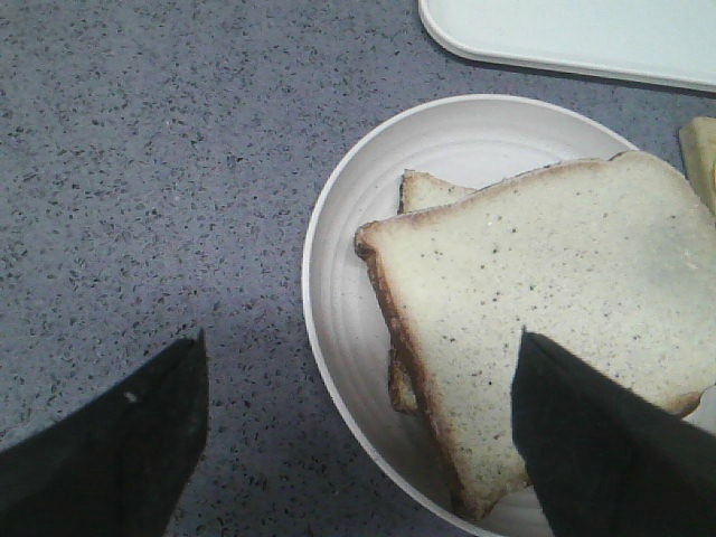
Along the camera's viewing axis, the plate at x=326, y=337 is 21.8 centimeters out.
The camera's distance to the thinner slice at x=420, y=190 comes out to 25.0 centimeters.
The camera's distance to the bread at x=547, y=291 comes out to 20.9 centimeters.
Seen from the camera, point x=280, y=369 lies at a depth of 22.8 centimeters.
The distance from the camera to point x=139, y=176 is 25.0 centimeters.
